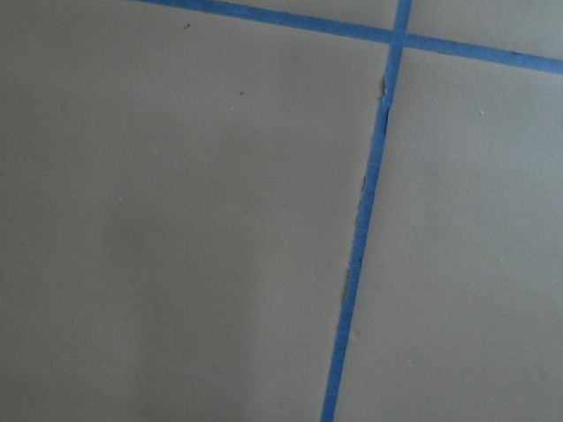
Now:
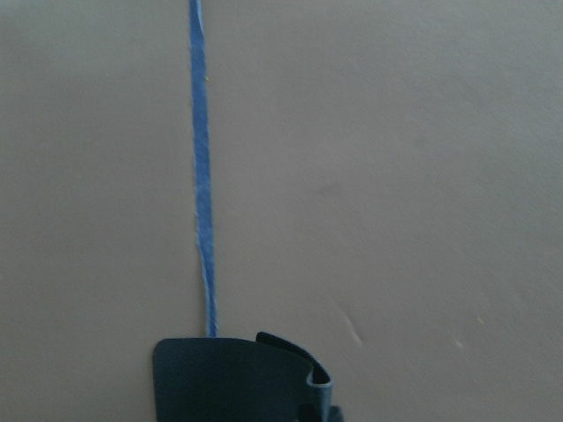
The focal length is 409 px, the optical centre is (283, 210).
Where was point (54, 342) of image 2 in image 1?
out of view
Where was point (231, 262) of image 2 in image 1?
out of view
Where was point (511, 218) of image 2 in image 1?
[37, 230]
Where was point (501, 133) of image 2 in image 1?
[44, 182]
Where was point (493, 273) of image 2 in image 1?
[21, 256]
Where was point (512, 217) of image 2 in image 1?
[38, 229]
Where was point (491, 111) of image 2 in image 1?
[42, 168]
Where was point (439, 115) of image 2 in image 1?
[16, 161]
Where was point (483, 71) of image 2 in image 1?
[44, 144]
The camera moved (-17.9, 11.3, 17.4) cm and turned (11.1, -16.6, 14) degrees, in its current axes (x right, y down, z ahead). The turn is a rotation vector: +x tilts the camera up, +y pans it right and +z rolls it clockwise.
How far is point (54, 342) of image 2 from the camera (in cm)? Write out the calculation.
In image 1: out of view, so can't triangulate
Estimated depth ≈ 25.0 cm
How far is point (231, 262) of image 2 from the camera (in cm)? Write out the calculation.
In image 1: out of view, so can't triangulate
Estimated depth ≈ 21.8 cm
